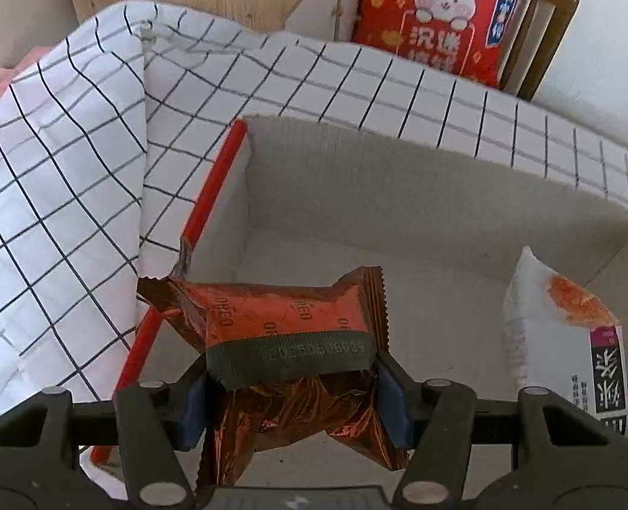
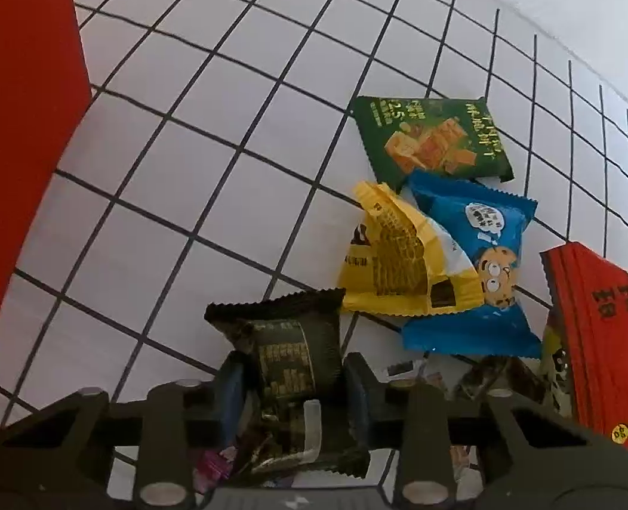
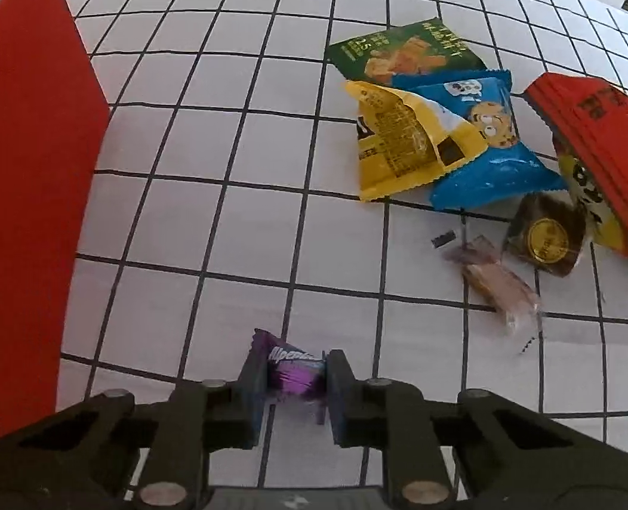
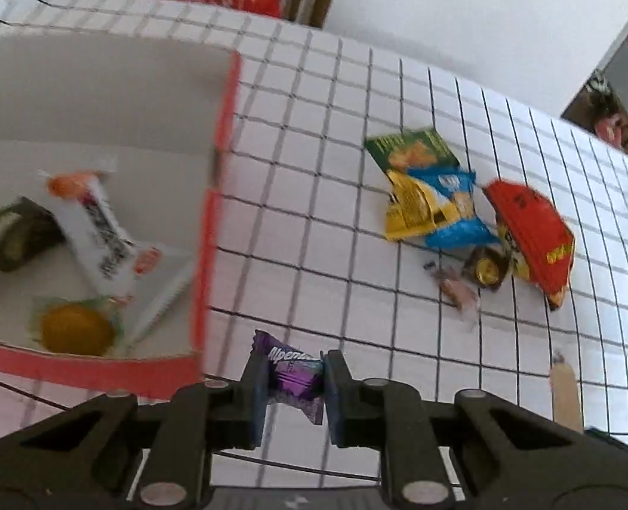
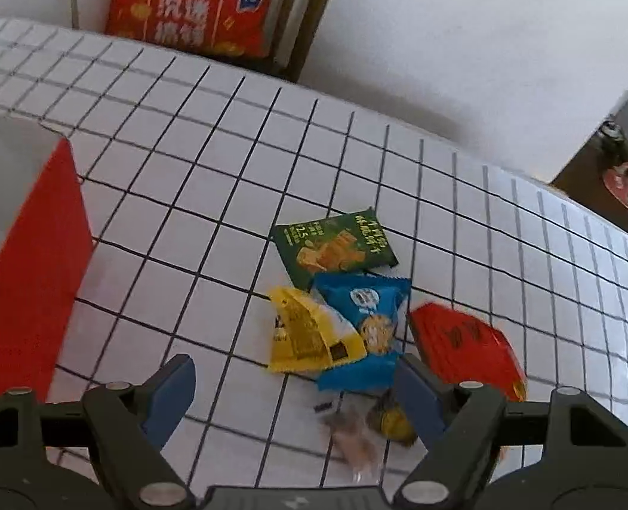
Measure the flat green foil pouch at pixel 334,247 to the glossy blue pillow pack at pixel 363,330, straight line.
7.7 cm

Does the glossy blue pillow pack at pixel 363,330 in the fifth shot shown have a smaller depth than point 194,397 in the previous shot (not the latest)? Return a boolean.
false

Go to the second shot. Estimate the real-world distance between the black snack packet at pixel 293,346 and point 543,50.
31.1 cm

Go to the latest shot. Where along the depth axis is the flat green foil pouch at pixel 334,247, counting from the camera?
32.1 cm

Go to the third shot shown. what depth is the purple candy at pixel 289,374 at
13.9 cm

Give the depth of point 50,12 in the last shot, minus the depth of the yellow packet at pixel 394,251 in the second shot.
42.4 cm

